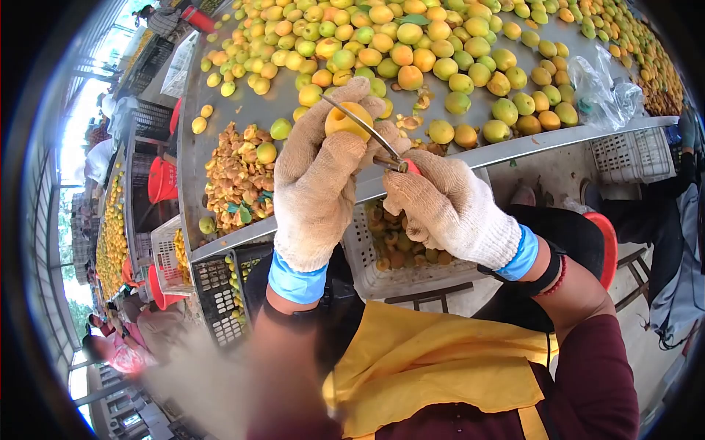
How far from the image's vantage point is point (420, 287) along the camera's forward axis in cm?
49.2

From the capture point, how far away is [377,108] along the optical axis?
0.171 meters

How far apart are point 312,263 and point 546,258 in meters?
0.231

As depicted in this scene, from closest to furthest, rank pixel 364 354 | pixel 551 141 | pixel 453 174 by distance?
pixel 453 174, pixel 551 141, pixel 364 354

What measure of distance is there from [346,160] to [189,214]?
617 millimetres

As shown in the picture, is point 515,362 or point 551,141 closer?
point 515,362

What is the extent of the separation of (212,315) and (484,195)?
1.124m

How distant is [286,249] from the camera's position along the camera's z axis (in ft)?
0.622

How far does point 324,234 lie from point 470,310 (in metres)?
0.770

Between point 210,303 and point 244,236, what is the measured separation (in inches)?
28.37

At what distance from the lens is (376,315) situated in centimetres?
37.4

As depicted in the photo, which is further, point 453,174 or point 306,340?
point 306,340

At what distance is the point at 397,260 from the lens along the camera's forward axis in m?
0.705

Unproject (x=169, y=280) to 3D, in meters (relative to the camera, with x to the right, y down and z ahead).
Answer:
(-1.326, 0.365, 0.992)

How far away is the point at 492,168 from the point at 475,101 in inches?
15.95

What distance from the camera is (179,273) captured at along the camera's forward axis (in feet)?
3.431

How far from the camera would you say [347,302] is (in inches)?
10.87

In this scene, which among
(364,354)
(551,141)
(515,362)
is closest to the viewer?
(515,362)

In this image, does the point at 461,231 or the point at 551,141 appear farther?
the point at 551,141

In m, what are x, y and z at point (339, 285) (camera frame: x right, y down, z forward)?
(-0.042, 0.076, 0.273)

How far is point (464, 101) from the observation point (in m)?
0.305

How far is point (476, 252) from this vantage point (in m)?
0.180

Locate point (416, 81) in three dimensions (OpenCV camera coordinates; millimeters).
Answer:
(73, -243, 323)
